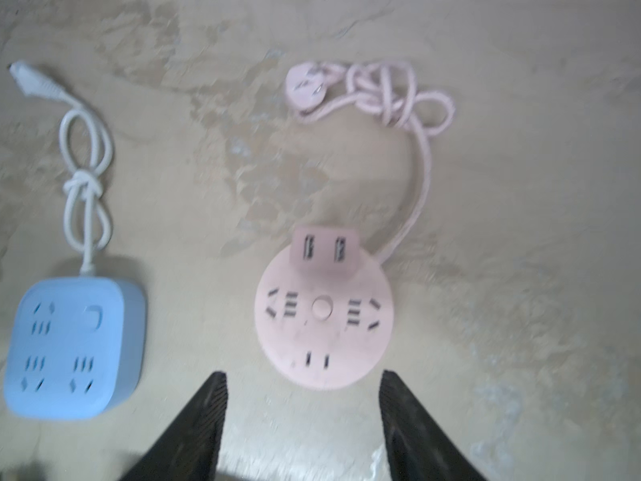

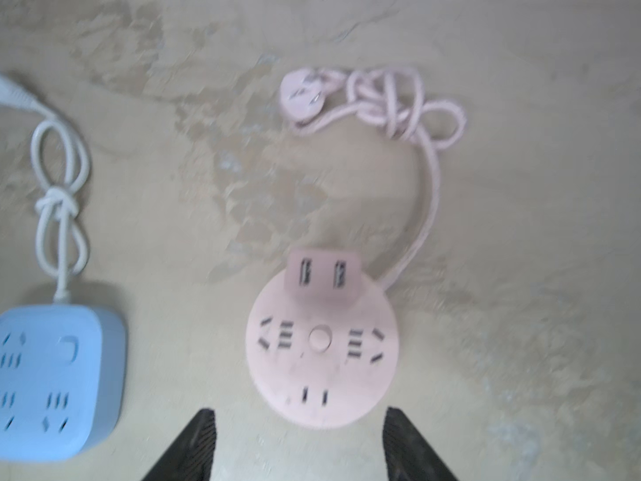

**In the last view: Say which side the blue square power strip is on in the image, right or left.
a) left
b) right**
a

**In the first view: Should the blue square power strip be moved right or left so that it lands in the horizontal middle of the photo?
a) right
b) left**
a

